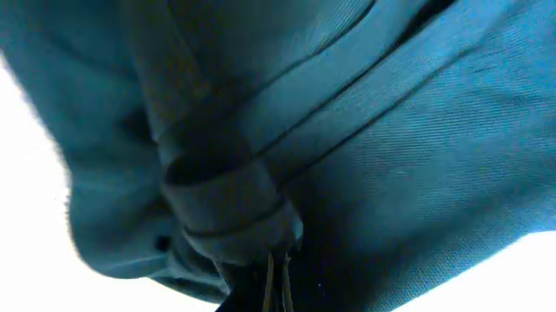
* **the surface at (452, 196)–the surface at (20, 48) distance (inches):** 8
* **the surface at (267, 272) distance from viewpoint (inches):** 3
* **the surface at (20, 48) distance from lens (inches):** 4
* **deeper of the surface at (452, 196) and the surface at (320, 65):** surface at (452, 196)
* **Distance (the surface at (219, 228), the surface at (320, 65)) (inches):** 3
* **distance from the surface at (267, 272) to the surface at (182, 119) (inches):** 3
